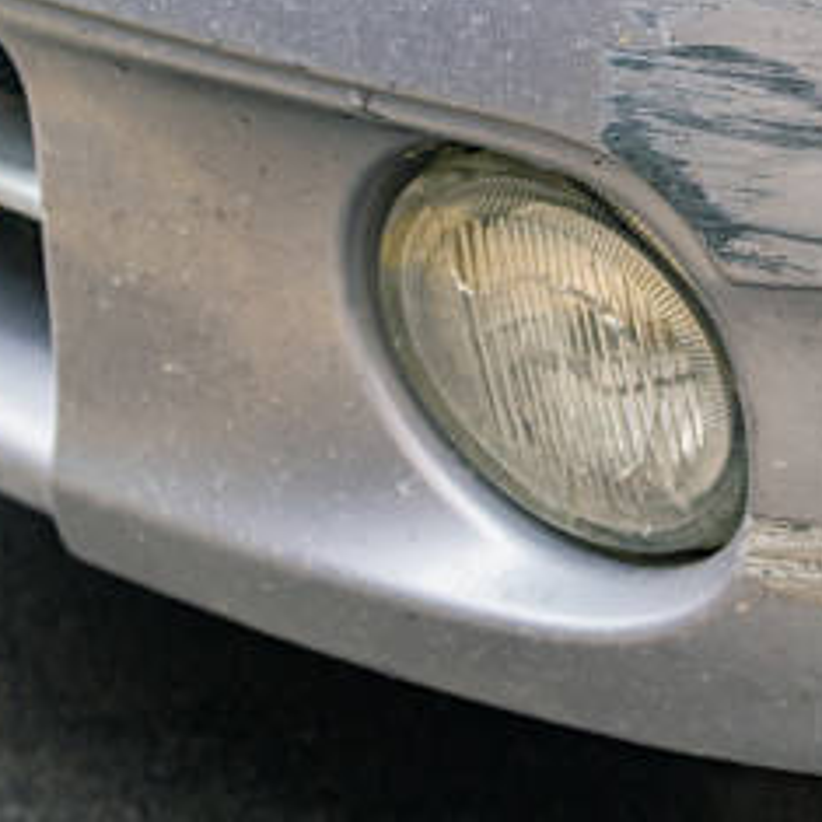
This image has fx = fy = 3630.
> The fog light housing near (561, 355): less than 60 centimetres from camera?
No.
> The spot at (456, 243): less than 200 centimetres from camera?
Yes.
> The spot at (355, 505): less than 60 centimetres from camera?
No.
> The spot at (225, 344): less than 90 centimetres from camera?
No.
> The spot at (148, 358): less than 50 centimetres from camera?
No.
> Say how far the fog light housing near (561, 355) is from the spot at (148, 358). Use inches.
Approx. 5.6 inches.
